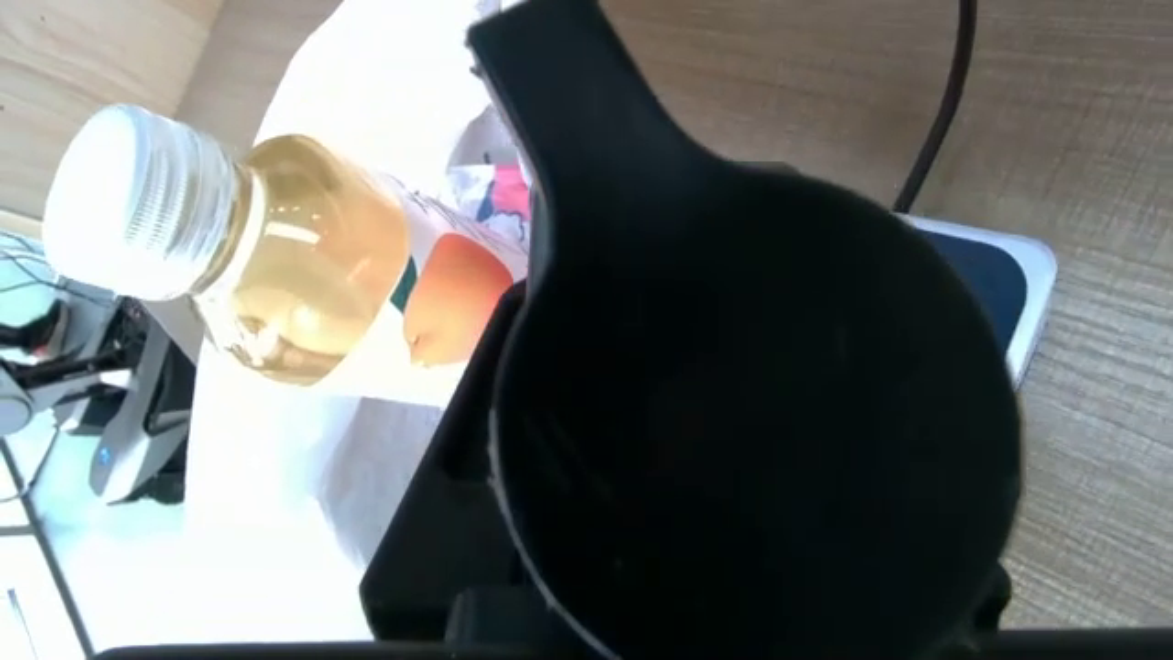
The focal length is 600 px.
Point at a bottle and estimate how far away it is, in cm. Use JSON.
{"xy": [343, 281], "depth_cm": 14.5}
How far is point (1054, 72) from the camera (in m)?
0.18
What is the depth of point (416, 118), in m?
0.29
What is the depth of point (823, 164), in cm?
21.0
